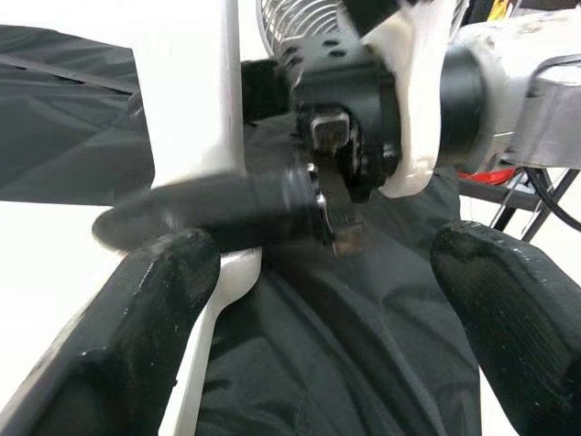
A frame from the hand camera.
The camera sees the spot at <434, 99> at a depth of 10.8 cm.
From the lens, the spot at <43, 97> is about 32.7 cm away.
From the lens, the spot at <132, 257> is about 7.4 cm away.
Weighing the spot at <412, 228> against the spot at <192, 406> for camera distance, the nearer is the spot at <192, 406>.
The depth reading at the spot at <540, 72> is 11.4 cm.
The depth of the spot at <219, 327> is 17.1 cm.
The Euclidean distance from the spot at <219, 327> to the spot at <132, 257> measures 10.6 cm.
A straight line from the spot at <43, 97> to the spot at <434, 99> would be 34.8 cm long.
